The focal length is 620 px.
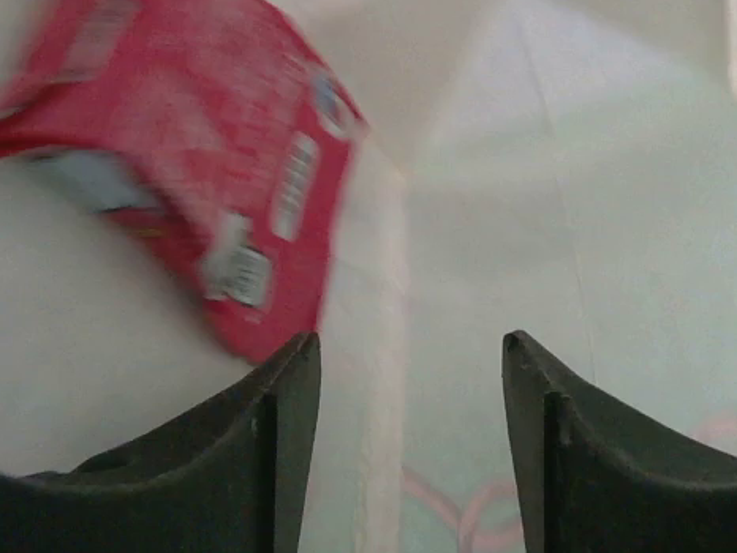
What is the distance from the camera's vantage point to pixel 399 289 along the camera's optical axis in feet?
0.70

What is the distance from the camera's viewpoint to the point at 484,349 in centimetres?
24.1

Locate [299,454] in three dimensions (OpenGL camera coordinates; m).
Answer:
(-0.012, -0.032, -0.114)

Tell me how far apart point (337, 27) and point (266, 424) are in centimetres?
16.6

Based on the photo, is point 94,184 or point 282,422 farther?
point 94,184

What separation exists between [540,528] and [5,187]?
0.12 metres

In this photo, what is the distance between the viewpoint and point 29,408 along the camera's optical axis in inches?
4.97

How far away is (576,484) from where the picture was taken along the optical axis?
7.3 centimetres

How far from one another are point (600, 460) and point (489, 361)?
17.4 cm

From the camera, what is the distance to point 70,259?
5.41 inches

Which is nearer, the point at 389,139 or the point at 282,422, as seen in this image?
the point at 282,422

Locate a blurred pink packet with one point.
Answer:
[170, 122]

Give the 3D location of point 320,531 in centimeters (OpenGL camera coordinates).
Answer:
(-1.3, -6.9, -17.0)

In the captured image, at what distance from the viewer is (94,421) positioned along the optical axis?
0.13 meters

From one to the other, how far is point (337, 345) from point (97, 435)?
0.07 metres

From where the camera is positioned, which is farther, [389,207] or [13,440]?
[389,207]

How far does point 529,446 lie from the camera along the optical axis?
0.340 feet

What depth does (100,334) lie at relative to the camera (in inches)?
5.47
